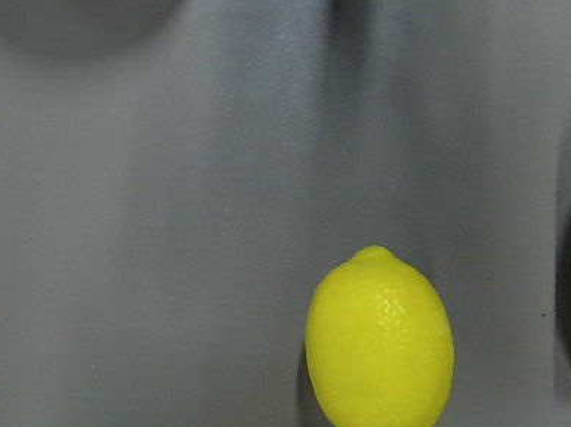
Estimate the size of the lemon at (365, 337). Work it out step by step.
Real size: about 7.3 cm
Edge pixels: (316, 288), (441, 412)
Size in pixels = sqrt((441 - 316)^2 + (412 - 288)^2) = 176 px
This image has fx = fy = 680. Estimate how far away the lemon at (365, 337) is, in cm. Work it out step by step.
Depth = focal length * real size / size in pixels = 680 * 7.3 / 176 = 28.2 cm
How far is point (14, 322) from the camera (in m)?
0.363
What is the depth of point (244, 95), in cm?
37.4
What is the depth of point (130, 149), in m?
0.374
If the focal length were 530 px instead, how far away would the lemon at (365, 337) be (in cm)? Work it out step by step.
Depth = focal length * real size / size in pixels = 530 * 7.3 / 176 = 22.0 cm
